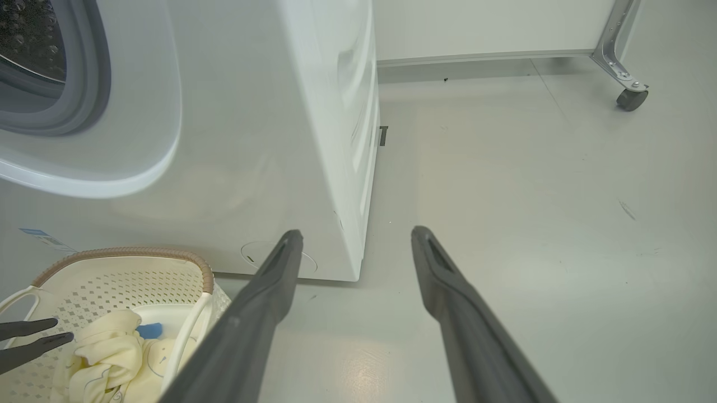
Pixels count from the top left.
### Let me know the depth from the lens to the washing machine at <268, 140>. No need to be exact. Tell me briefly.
22 cm or so.

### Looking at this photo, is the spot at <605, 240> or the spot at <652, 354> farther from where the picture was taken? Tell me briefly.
Probably the spot at <605, 240>.

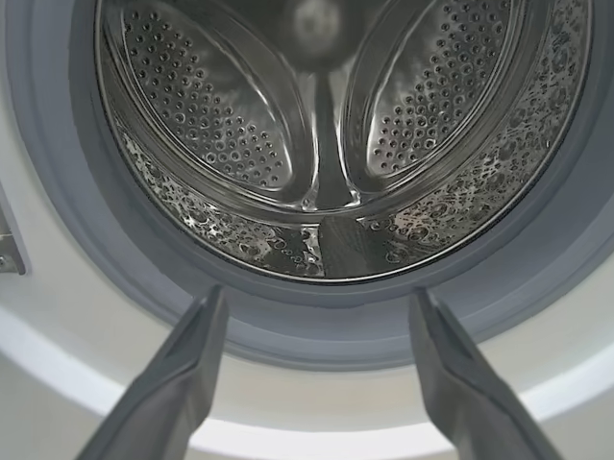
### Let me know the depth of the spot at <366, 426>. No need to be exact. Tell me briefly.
35 cm or so.

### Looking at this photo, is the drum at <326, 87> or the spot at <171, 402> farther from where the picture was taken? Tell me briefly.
Probably the drum at <326, 87>.

